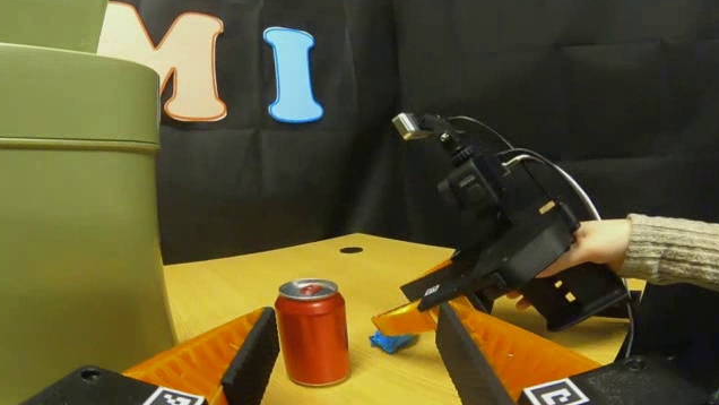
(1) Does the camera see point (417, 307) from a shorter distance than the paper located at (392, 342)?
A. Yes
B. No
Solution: A
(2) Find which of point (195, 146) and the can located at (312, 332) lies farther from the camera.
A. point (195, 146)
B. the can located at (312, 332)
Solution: A
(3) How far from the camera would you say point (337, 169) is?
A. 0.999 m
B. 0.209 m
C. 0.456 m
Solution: A
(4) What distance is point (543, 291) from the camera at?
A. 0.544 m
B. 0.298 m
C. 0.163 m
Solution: B
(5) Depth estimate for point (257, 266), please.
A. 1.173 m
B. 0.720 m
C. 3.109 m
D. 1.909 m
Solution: B
